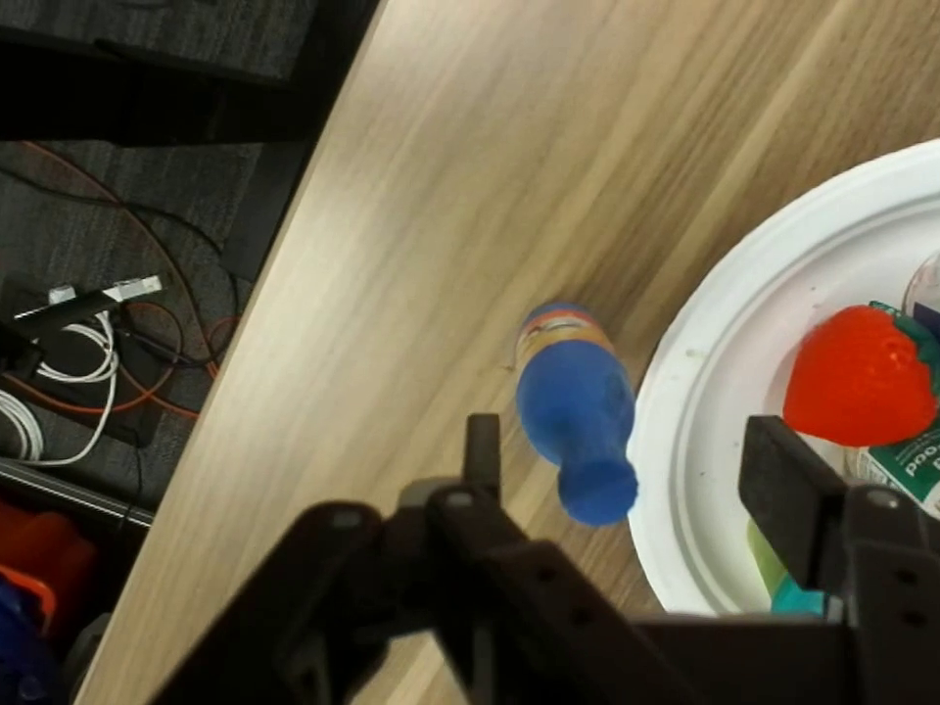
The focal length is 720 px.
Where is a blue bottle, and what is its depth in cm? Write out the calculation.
Pixel: (575, 395)
Endpoints: (525, 431), (632, 396)
Apparent size = sqrt((632 - 525)**2 + (431 - 396)**2) = 113 px
Physical size ~ 2.9 cm
Depth = focal length * physical size / apparent size = 720 * 2.9 / 113 = 18.5 cm
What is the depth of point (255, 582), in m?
0.101
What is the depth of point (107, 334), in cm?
138.2
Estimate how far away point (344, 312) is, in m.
0.257
